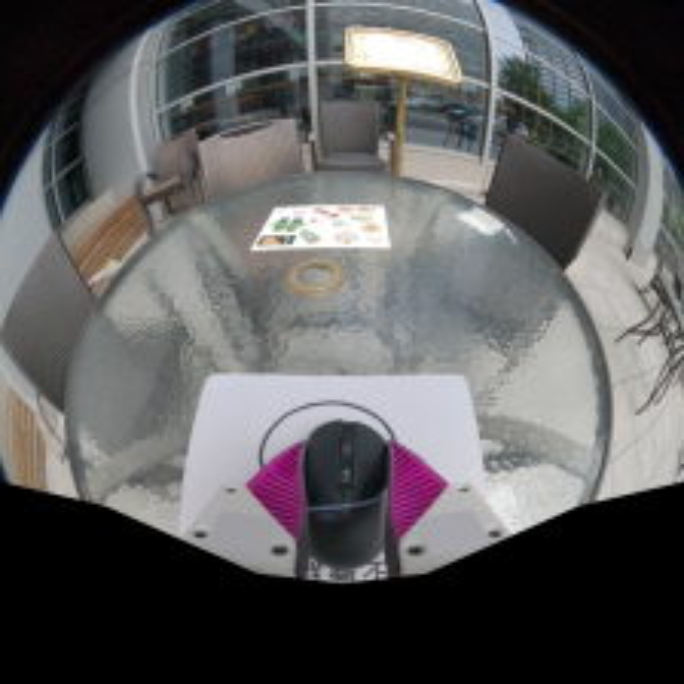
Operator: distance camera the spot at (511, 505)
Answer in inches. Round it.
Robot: It's roughly 6in from the lens.
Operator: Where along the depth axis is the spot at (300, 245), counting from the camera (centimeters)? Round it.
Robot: Its depth is about 39cm.
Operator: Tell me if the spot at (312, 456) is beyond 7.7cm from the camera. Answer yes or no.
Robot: Yes.
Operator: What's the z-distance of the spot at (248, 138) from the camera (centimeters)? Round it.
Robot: 93cm from the camera.
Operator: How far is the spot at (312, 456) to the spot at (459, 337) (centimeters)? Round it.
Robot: approx 22cm
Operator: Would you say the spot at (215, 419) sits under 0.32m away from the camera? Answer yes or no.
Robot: Yes.
